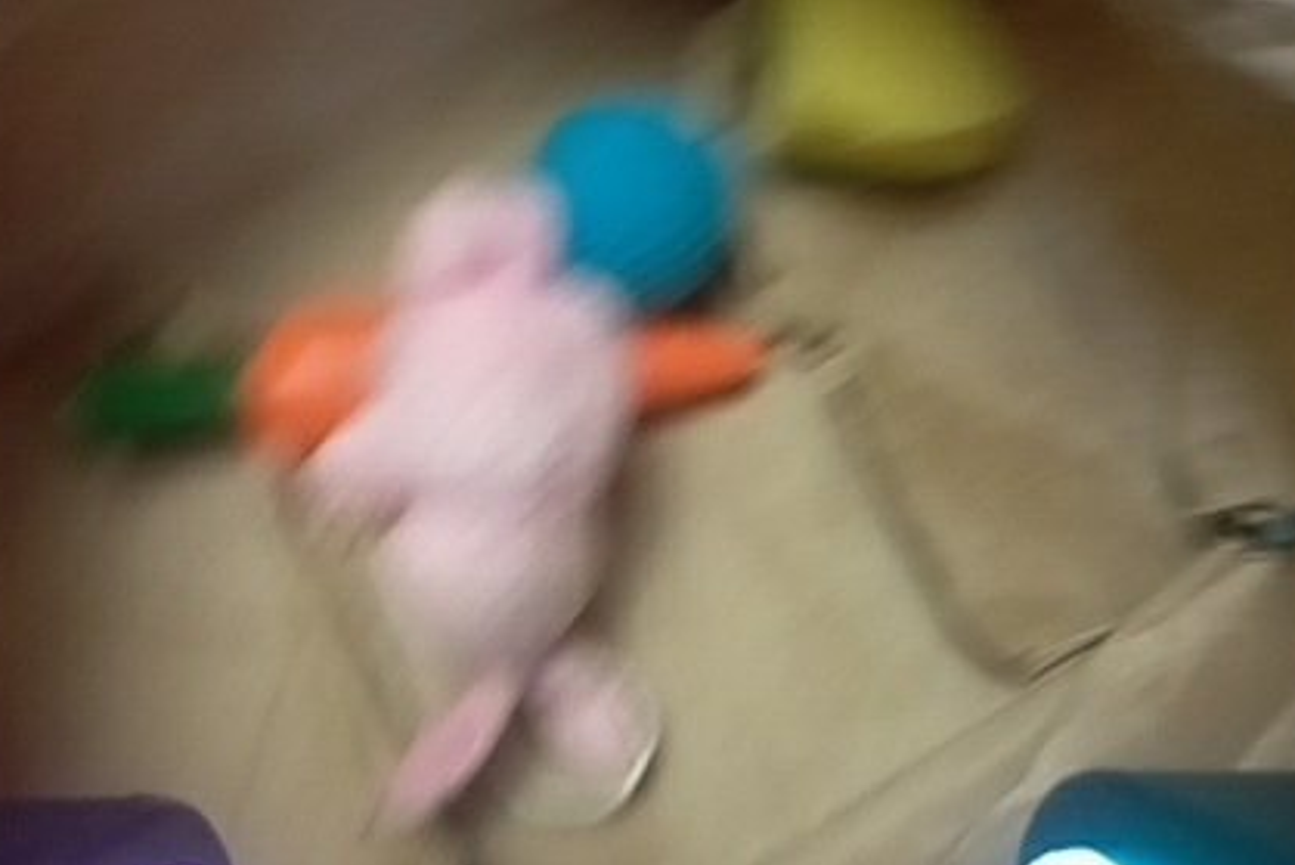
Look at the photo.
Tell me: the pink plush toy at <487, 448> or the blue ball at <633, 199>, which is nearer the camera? The pink plush toy is closest.
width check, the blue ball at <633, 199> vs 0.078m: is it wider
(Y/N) N.
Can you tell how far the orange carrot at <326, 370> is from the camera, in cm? That's 18.2cm.
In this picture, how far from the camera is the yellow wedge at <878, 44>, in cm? Around 18.1cm.
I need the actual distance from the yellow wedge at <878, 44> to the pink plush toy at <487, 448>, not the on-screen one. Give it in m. Around 0.103m.
